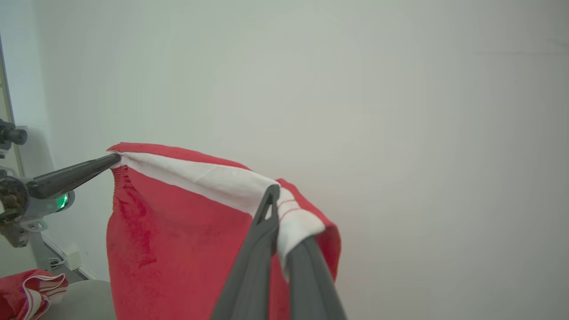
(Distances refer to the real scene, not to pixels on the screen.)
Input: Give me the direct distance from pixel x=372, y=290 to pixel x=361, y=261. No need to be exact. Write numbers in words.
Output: Two inches
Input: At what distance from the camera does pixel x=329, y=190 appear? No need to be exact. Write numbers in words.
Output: Thirteen inches
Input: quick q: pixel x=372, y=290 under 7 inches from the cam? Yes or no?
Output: No
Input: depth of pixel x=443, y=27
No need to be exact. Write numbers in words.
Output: Nine inches
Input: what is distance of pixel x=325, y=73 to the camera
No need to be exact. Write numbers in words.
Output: Twelve inches
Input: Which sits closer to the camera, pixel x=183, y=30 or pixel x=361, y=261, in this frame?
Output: Pixel x=361, y=261
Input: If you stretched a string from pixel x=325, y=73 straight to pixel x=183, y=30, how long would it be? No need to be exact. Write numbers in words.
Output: Twelve inches
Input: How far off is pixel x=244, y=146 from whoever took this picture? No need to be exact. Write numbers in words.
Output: Sixteen inches
